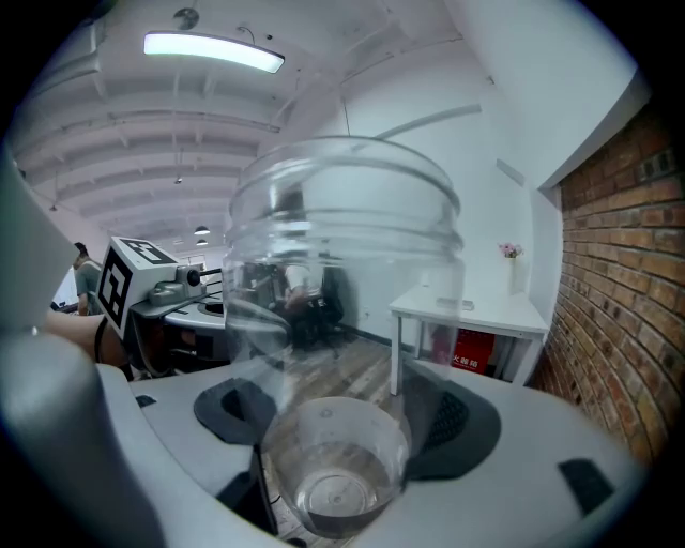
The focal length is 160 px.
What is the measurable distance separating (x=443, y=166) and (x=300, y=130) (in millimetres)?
2057

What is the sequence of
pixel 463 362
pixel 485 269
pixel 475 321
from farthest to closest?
pixel 485 269 → pixel 463 362 → pixel 475 321

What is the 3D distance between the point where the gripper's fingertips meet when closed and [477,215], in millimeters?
1345

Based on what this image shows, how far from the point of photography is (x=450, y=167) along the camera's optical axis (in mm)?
945

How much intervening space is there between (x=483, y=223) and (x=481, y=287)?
0.460 m

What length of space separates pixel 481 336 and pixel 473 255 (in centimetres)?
57.4

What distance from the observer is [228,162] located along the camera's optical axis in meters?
2.822

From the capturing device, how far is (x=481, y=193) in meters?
0.853

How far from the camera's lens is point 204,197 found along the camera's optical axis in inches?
143.86

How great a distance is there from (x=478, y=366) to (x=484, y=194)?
3.735 feet

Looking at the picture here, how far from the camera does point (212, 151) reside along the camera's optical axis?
91.24 inches

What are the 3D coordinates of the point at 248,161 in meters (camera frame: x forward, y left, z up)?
(2.962, 2.161, 2.648)

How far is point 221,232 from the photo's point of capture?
4750mm

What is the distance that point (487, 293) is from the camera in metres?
0.833

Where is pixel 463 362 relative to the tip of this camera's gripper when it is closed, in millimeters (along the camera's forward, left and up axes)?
(693, -767, -490)

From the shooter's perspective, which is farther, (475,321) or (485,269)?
(485,269)

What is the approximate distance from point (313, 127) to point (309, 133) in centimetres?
8.5

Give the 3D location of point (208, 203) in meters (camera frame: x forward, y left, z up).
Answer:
(4.024, 4.280, 2.290)

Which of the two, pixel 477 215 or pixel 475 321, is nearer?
pixel 475 321

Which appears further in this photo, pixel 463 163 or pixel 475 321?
pixel 463 163

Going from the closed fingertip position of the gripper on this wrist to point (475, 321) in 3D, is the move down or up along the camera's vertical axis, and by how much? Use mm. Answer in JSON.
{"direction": "down", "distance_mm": 159}

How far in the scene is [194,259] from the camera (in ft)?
15.230

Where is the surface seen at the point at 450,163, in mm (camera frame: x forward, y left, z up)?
(935, -807, 845)

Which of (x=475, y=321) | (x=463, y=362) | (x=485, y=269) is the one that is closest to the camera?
(x=475, y=321)

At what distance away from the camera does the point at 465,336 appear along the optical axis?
0.847 metres

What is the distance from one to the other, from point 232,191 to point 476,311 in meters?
5.615
